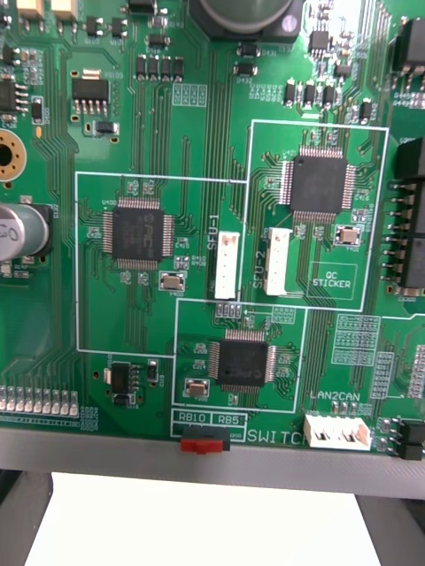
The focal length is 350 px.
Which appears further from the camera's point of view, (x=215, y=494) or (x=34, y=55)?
(x=215, y=494)

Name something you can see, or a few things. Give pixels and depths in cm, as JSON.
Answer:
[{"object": "green circuit board", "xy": [134, 160], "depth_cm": 6.4}]

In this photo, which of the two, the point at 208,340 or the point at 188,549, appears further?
the point at 188,549

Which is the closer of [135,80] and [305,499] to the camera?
[135,80]

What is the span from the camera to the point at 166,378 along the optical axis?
0.239ft

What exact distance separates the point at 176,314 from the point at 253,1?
0.175 feet

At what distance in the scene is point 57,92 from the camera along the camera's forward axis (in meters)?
0.062

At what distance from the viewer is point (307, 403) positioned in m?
0.073

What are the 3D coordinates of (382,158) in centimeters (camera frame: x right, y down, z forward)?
(3.2, -2.3, 6.3)

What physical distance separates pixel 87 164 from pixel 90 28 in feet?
0.075

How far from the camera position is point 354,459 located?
76 mm

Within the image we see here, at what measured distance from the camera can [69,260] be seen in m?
0.068

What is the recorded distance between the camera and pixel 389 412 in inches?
2.87

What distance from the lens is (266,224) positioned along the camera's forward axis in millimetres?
66

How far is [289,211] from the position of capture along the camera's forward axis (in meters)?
0.065

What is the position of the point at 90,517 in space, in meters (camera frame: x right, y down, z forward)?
(-0.087, 0.174, 0.255)

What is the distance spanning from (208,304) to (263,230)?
0.018 m
